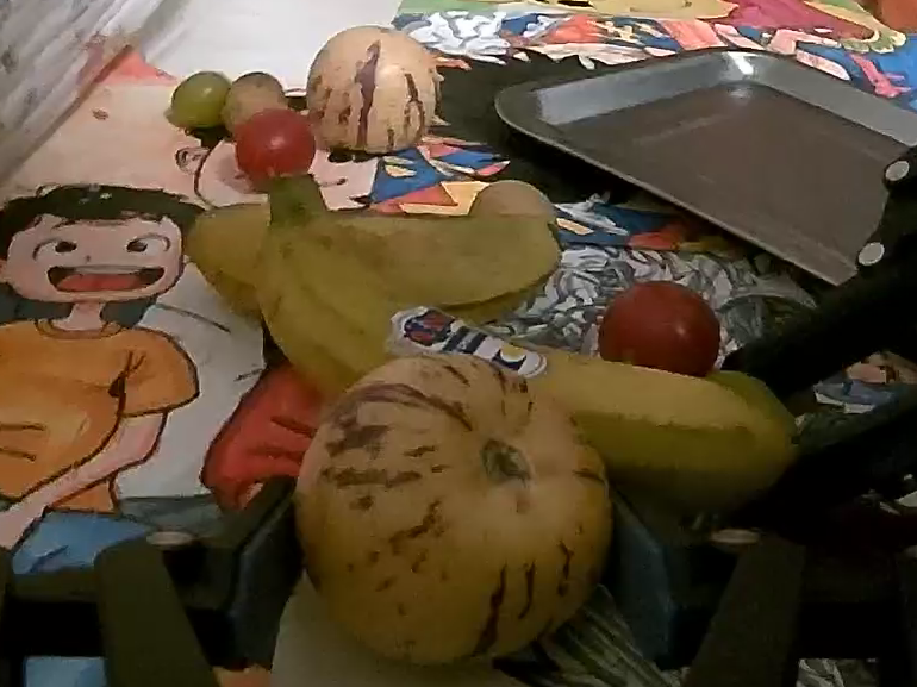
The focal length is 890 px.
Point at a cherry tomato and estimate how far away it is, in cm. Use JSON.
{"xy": [273, 144], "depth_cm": 30.1}
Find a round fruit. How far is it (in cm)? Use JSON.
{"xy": [451, 499], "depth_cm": 13.3}
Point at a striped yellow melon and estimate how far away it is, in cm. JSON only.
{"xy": [372, 80], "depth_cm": 31.9}
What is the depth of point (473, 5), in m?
0.547
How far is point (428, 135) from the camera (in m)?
0.363
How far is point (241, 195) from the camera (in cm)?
30.9
